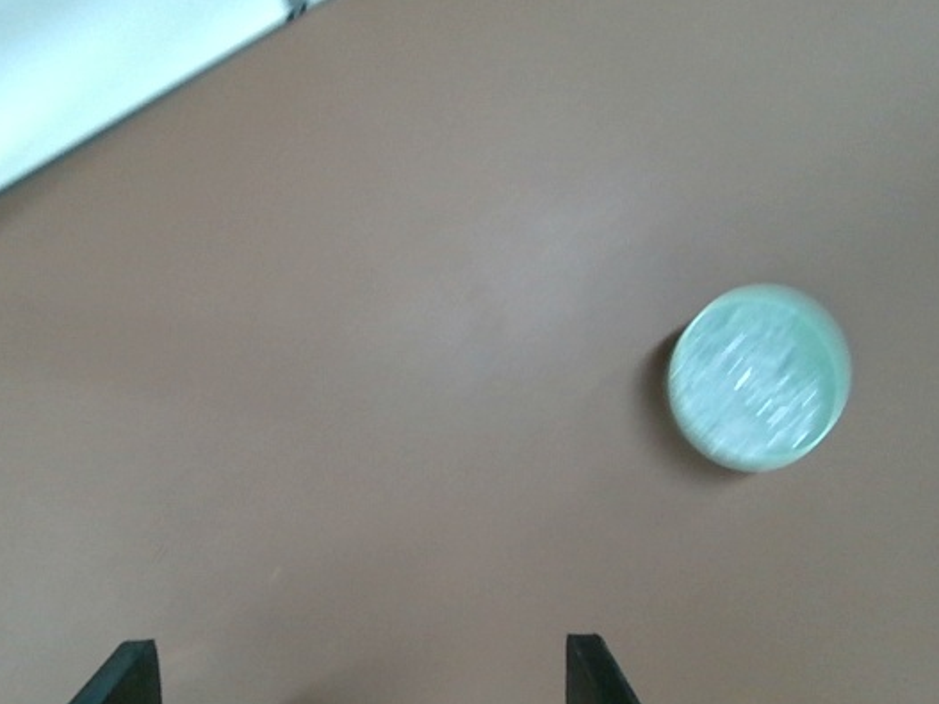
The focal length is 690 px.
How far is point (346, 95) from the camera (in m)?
0.582
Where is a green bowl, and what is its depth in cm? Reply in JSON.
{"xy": [759, 364], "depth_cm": 55.0}
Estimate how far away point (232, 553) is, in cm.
56.5
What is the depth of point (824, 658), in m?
0.572
